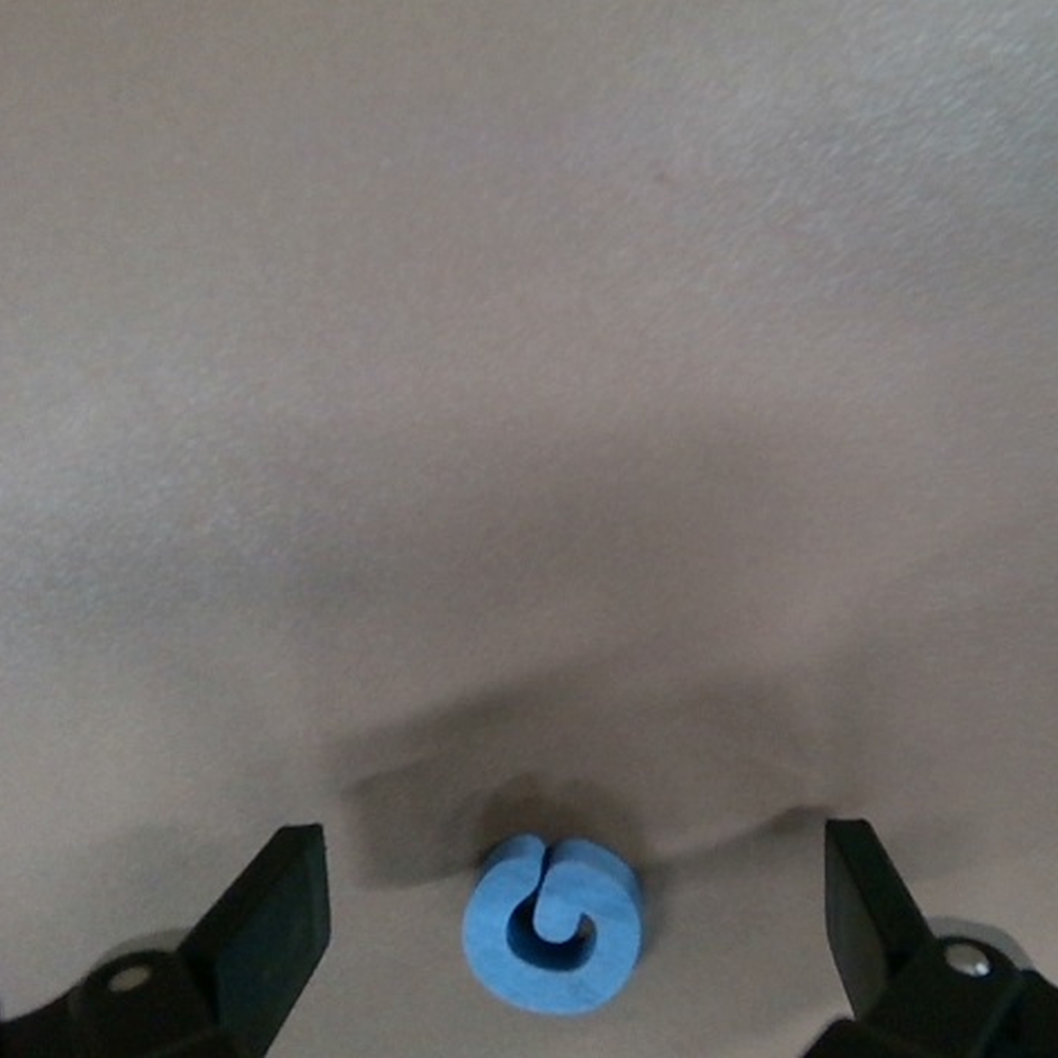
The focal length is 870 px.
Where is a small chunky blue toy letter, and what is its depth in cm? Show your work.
Location: (554, 913)
Endpoints: (465, 917), (641, 933)
Size in the image = √((641 - 465)² + (933 - 917)²) = 177 px
True size ≈ 3.1 cm
Distance = focal length · true size / size in the image = 870 · 3.1 / 177 = 15.2 cm
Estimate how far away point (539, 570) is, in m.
0.145
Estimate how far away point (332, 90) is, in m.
0.131
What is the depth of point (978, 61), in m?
0.127
